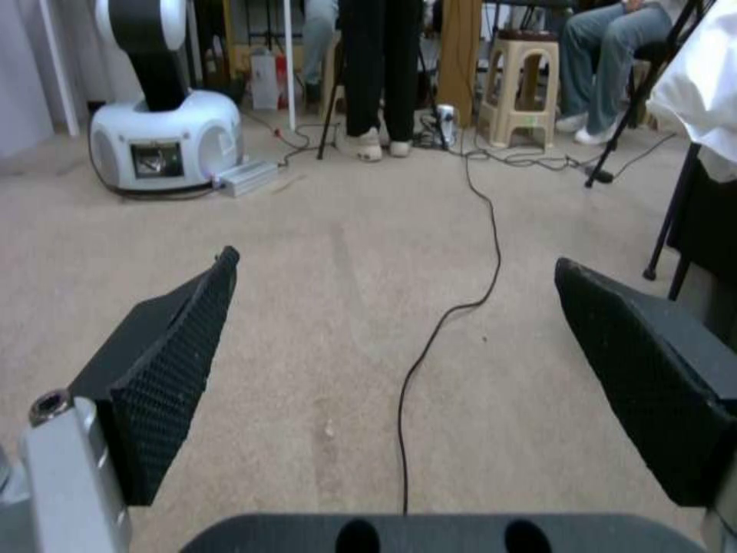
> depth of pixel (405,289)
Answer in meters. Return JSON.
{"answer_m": 1.01}
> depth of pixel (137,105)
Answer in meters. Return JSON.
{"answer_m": 1.44}
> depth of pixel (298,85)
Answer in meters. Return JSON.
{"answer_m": 2.63}
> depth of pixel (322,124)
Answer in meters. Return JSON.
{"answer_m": 2.45}
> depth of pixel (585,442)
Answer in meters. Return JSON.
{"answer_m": 0.65}
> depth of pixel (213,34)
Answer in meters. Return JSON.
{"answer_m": 3.77}
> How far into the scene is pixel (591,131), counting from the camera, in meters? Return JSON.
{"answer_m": 2.32}
